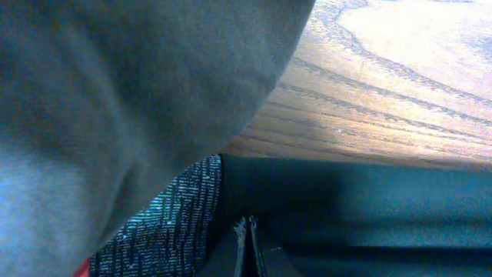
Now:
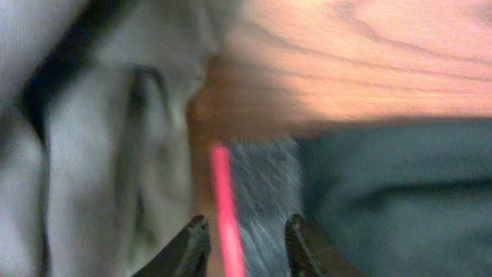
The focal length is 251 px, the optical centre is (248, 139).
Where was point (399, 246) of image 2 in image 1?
out of view
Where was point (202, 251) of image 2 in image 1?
on the gripper
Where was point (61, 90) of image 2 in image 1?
out of view
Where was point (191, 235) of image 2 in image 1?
on the gripper
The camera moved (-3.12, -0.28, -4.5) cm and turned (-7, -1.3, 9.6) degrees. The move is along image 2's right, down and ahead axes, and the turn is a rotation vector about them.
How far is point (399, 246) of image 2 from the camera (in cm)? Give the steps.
Same point in image 1: out of view, so can't triangulate
Depth ≈ 14.5 cm
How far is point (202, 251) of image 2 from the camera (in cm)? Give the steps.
Same point in image 1: it moves with the camera, so can't triangulate
Depth ≈ 8.6 cm
